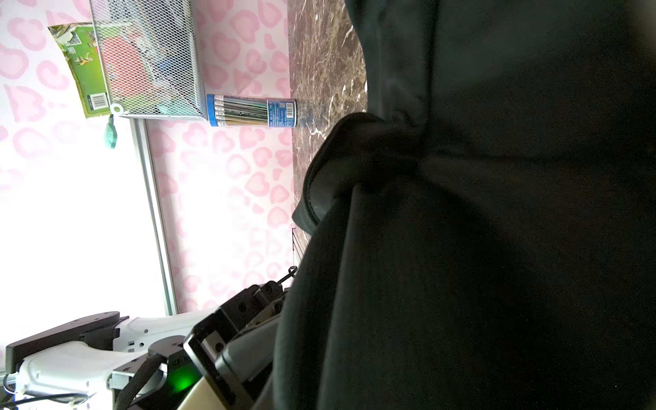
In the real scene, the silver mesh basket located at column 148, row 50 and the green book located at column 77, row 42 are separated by 5.2 inches, point to point.
